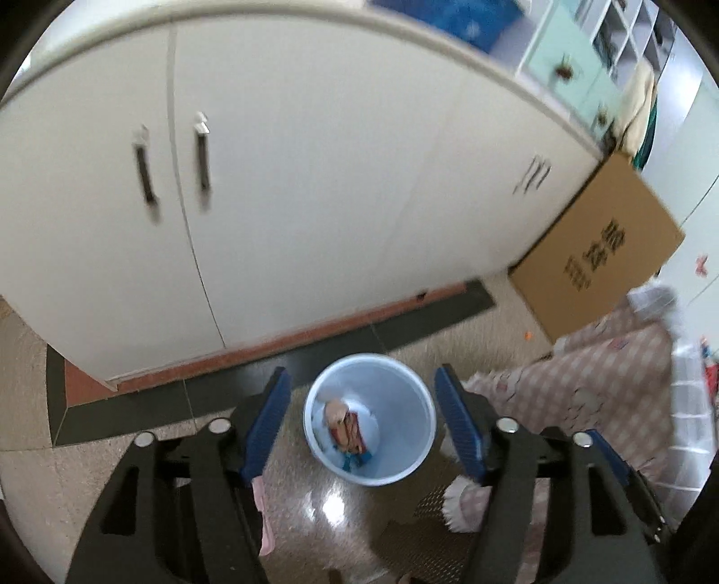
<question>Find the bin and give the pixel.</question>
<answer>x=406, y=467</answer>
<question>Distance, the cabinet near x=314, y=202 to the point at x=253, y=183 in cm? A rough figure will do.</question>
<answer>10</answer>
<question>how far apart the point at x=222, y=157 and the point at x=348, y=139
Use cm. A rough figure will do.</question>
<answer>17</answer>
